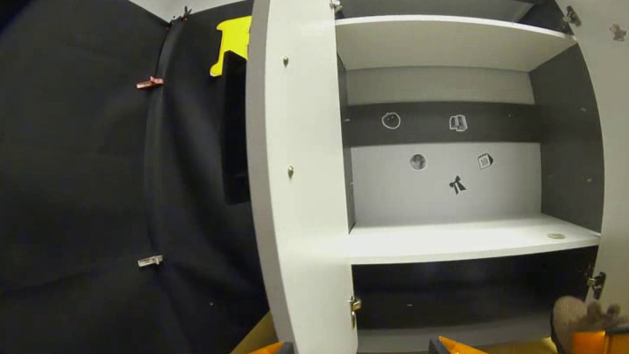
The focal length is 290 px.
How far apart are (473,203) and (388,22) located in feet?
1.68

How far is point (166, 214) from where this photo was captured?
0.90m

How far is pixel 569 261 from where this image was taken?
372 millimetres

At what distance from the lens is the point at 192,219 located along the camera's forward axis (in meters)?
0.94

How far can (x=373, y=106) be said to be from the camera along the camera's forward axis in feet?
2.22

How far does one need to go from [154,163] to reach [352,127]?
0.70 meters

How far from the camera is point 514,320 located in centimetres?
36.8

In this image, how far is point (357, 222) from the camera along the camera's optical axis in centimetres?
68.8

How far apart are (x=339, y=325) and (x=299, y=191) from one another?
0.21 m

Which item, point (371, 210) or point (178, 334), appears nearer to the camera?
point (371, 210)

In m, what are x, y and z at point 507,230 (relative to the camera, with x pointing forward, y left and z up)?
(0.435, -0.366, -0.106)

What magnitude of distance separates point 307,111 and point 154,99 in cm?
93.1

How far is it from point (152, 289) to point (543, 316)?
111.4cm

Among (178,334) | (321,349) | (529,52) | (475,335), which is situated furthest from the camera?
(178,334)

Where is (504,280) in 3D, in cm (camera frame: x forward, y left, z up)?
(54.1, -47.1, -28.5)

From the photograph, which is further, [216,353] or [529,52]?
[216,353]

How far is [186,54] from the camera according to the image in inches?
37.46

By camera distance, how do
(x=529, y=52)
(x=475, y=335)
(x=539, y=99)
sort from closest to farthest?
1. (x=475, y=335)
2. (x=529, y=52)
3. (x=539, y=99)

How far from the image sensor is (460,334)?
37.6 centimetres

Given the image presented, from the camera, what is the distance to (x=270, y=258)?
0.566 ft

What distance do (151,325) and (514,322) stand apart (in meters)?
1.05

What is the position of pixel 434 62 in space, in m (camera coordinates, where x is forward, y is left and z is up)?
(0.591, -0.276, 0.330)

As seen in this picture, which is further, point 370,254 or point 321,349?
point 370,254
